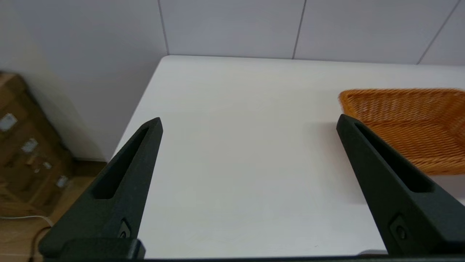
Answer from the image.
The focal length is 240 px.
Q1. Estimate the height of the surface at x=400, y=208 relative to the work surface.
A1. Its height is 11.9 in.

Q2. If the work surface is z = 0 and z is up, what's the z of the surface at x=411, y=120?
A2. It's 1.2 in up.

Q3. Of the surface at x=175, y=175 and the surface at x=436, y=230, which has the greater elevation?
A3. It's the surface at x=436, y=230.

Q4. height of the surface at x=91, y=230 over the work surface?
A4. Its height is 12.1 in.

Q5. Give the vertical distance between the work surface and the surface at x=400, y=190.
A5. It's 12.0 in up.

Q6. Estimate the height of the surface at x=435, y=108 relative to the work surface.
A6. Its height is 2.4 in.

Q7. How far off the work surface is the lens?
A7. The camera is at 14.6 in.

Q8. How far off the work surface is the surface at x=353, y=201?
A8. Its height is 0.0 in.

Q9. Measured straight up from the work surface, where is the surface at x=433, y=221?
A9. It's 12.2 in up.

